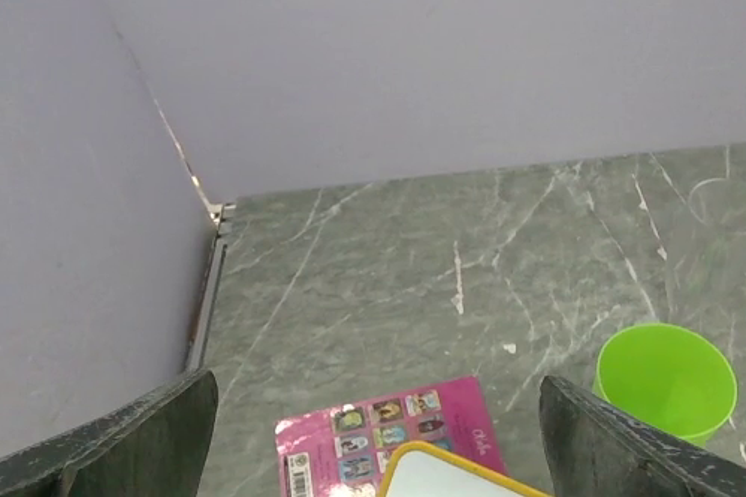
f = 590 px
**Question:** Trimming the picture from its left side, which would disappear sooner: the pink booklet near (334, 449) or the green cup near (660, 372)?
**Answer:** the pink booklet

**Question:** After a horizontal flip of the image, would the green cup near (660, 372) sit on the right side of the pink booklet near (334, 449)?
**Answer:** no

